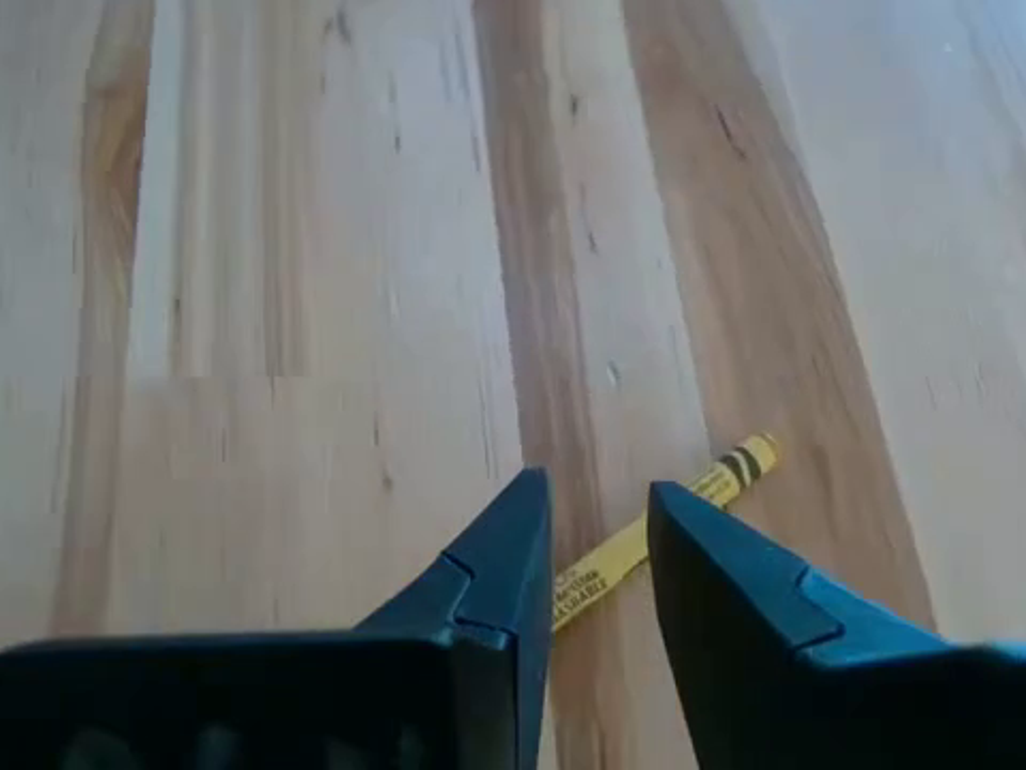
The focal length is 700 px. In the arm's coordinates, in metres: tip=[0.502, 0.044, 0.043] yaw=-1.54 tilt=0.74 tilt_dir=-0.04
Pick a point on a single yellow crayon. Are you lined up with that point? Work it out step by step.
Single yellow crayon: pixel (610, 565)
Going straight down, the gripper lands at: (587, 547)
Error right in the image ≈ 0.005 m
Error up in the image ≈ -0.003 m
Image right, in the arm's axes = (cos(yaw), sin(yaw)) = (cos(-1.54), sin(-1.54)) = (0.031, -1.000)
Image up, in the arm's axes = (-sin(yaw), cos(yaw)) = (1.000, 0.031)
Move = error right · image right + error up · image up = 0.005 · (0.031, -1.000) + (-0.003) · (1.000, 0.031) = (-0.003, -0.005) m
Target = tip + move = (0.502, 0.044) + (-0.003, -0.005) = (0.499, 0.039) m
Length of the move = √((-0.003)² + (-0.005)²) = 0.006 m
Lined up (within 0.02 m)? 0.006 < 0.02, so yes
